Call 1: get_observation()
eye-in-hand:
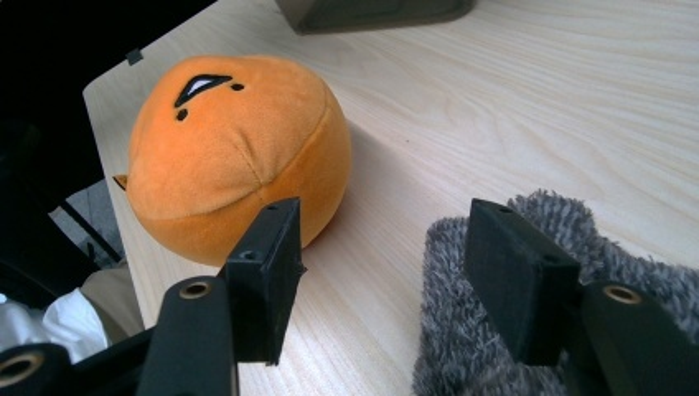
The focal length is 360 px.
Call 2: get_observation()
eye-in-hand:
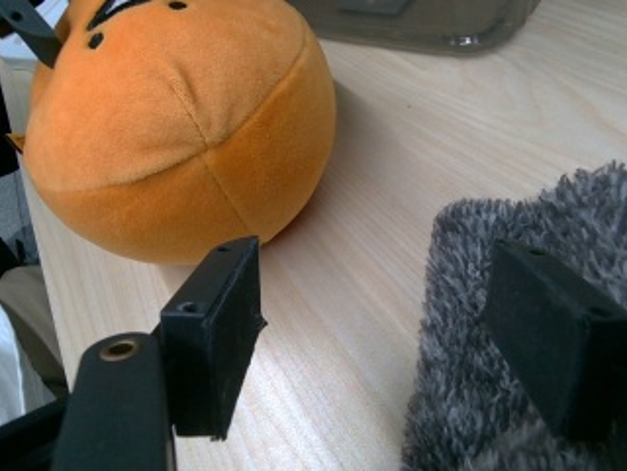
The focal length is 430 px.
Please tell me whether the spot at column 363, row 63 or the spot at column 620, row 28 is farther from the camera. The spot at column 363, row 63 lies farther out.
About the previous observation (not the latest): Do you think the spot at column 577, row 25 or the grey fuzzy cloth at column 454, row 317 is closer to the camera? The grey fuzzy cloth at column 454, row 317 is nearer.
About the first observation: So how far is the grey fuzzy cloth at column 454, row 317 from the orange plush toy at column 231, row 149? roughly 4.4 inches
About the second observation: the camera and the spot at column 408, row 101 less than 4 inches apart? no
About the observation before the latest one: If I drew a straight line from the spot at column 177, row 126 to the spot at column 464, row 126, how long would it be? roughly 6.8 inches
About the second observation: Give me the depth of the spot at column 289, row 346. About 6.5 inches.
